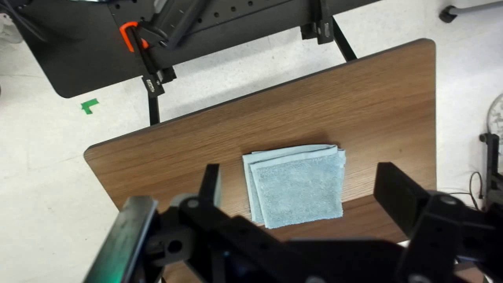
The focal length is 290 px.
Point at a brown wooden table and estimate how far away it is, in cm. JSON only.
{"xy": [373, 94], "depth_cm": 50.6}
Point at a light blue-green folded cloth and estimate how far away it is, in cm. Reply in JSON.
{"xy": [300, 189], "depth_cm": 56.4}
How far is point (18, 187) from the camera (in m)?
1.352
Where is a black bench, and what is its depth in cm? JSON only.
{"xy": [90, 51], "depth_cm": 43.7}
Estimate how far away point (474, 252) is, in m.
0.108
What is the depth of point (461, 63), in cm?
121.2
